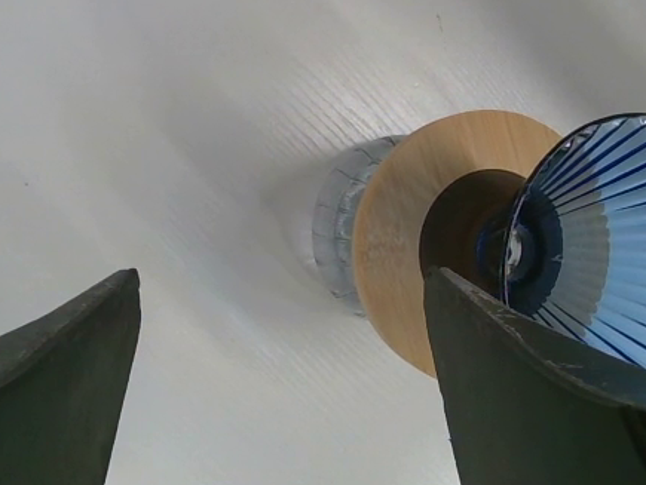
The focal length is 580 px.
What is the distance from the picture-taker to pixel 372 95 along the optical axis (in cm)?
34.2

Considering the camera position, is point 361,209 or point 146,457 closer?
point 361,209

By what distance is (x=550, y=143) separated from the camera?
261 millimetres

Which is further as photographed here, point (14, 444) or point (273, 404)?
point (273, 404)

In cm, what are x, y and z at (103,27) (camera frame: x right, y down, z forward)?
(-11.7, -11.5, 29.7)

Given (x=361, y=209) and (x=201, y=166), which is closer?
(x=361, y=209)

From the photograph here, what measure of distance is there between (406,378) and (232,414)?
0.107 meters

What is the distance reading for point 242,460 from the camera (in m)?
0.337

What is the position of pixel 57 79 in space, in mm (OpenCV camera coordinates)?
(-140, -86, 292)

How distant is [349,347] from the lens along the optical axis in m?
0.350

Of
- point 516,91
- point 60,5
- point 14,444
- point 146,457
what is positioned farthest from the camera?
point 516,91

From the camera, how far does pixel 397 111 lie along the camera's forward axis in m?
0.347

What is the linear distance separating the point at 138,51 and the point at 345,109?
4.74 inches

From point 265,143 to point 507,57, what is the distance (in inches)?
6.49

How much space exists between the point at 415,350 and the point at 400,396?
125mm

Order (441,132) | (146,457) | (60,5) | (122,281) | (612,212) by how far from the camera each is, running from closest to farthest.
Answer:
(122,281) < (612,212) < (441,132) < (60,5) < (146,457)

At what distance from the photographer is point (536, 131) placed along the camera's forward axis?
25.9cm

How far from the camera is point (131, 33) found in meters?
0.301

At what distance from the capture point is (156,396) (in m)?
0.320

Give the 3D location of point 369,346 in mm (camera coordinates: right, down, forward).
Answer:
(27, 62, 354)

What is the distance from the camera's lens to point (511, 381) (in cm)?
9.7

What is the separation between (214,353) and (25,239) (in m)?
0.119

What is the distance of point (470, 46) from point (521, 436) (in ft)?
1.018
